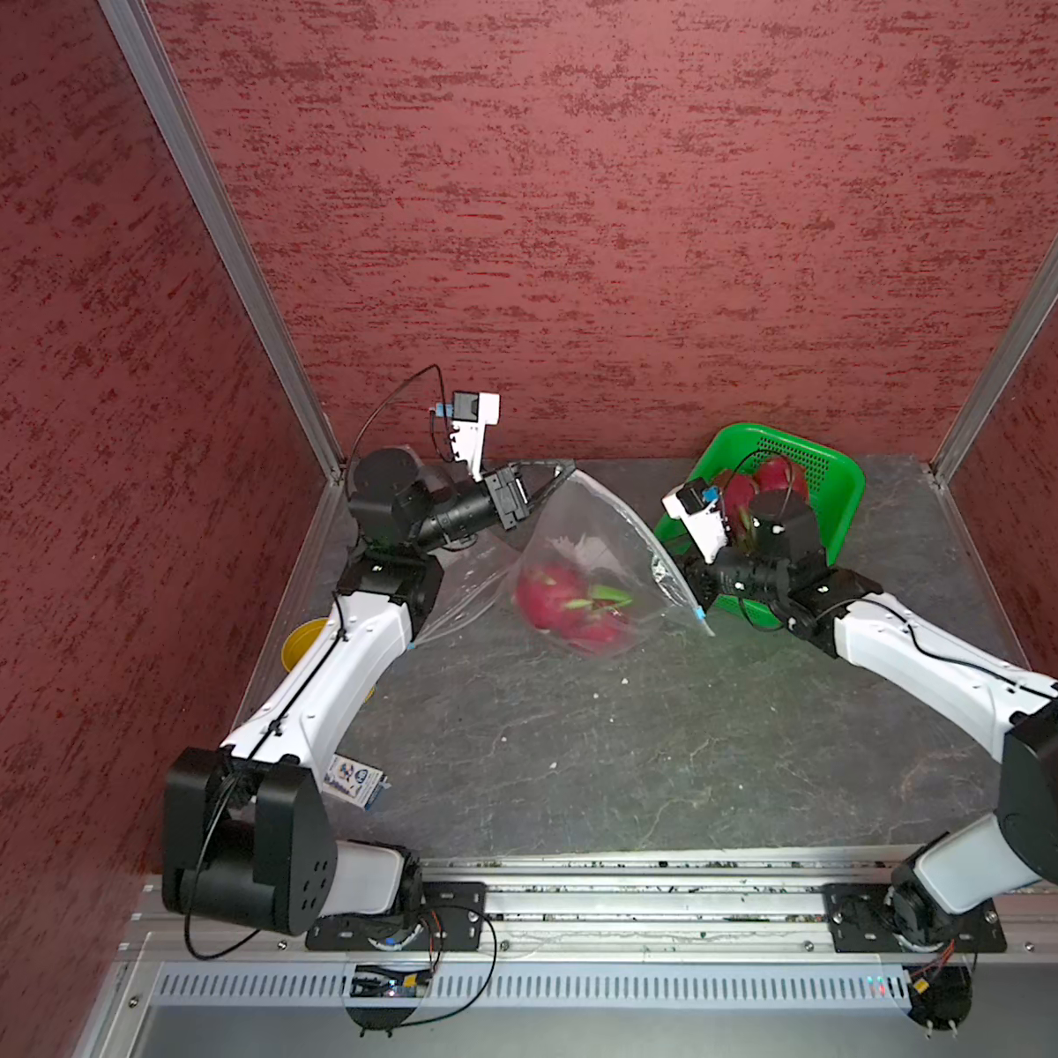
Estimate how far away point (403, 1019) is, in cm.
69.2
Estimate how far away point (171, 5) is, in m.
0.722
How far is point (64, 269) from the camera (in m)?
0.652
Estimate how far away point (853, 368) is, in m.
1.094
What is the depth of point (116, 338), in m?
0.726
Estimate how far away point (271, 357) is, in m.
1.050
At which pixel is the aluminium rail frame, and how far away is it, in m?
(598, 929), 0.752 m
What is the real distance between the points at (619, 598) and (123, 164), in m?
0.769
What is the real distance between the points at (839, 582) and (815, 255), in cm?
54.6
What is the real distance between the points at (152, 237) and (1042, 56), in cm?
108.9
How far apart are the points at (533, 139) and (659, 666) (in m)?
0.742
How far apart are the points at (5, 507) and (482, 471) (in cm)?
43.5
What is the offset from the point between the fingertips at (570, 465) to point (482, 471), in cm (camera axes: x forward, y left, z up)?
-5.6, 8.6, -1.1
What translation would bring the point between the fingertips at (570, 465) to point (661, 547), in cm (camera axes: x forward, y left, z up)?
2.4, -10.2, -9.2
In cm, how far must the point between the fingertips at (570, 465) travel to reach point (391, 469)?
19.8
